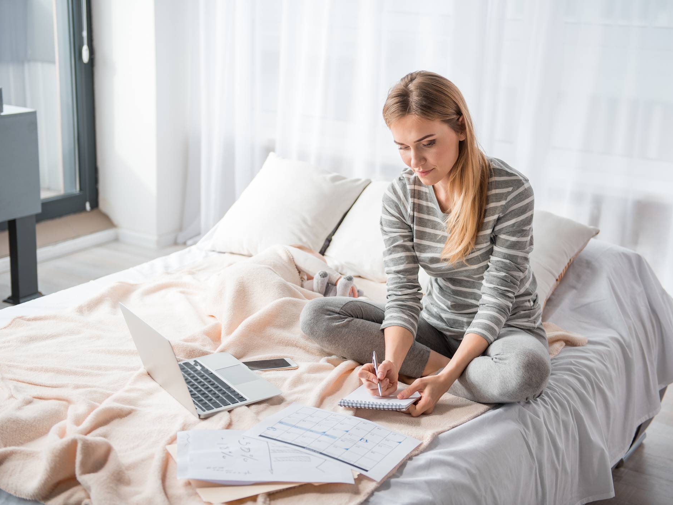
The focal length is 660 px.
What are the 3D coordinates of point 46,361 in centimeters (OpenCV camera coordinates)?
(-69, 26, 156)

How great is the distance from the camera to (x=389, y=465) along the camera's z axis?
120cm

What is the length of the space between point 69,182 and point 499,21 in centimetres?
235

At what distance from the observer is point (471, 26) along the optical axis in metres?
2.53

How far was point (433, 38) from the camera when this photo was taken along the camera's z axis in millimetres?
2646

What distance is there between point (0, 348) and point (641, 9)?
2.24 meters

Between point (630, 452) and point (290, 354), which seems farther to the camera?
point (630, 452)

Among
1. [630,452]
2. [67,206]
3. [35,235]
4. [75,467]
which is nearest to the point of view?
[75,467]

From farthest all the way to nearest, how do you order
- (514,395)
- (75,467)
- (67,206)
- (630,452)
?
(67,206) → (630,452) → (514,395) → (75,467)

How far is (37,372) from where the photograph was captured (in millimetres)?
1507

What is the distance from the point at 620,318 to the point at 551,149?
0.83 m

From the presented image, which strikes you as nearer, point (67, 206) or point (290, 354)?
point (290, 354)

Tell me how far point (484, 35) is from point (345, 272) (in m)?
1.06

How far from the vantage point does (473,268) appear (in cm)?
162

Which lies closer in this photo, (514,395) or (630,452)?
(514,395)

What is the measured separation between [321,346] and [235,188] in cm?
188

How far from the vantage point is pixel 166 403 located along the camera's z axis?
1.39 metres

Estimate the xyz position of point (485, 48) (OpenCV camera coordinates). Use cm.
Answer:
(57, -78, 253)

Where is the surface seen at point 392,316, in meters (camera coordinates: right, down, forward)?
(0.14, 0.15, 1.61)

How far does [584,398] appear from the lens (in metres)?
1.59

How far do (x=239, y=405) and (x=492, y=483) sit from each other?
53 centimetres

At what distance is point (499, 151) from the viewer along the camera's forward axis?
8.57 ft

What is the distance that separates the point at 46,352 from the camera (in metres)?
1.61
